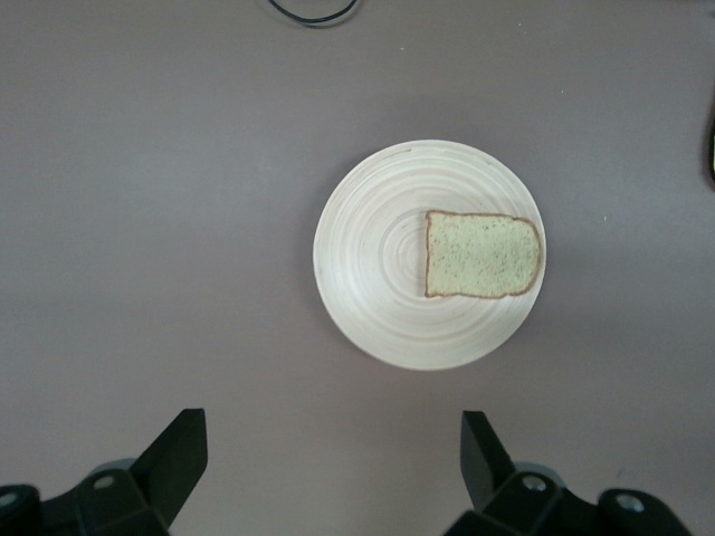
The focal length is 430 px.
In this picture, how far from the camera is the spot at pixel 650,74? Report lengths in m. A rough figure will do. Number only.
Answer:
0.56
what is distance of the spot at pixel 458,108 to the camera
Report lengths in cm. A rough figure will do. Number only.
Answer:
58
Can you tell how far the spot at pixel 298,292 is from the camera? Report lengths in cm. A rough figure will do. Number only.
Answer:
62
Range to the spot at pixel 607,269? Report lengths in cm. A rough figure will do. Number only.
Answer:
60
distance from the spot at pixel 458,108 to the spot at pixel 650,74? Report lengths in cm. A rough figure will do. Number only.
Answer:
25
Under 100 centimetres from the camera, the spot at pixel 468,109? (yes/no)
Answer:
yes
